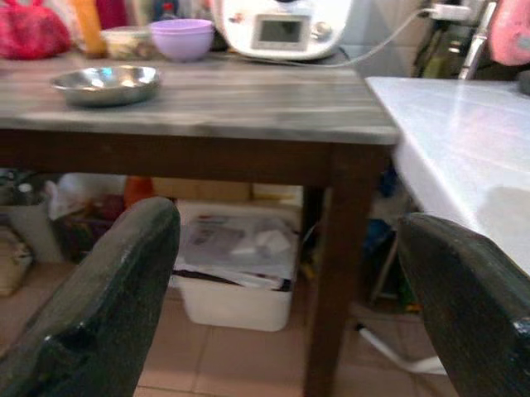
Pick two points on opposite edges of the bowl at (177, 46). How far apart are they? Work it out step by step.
True size ≈ 12.0 cm
Edge pixels: (157, 47), (210, 45)
Size in the image = √((210 − 157)² + (47 − 45)²) = 53 px
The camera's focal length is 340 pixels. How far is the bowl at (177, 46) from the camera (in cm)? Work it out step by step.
Depth = focal length × true size / size in the image = 340 × 12.0 / 53 = 77.0 cm
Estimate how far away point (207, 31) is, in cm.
75.2
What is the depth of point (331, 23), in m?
0.718
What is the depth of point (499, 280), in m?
0.063
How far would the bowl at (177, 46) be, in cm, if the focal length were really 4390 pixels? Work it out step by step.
Depth = focal length × true size / size in the image = 4390 × 12.0 / 53 = 994.0 cm
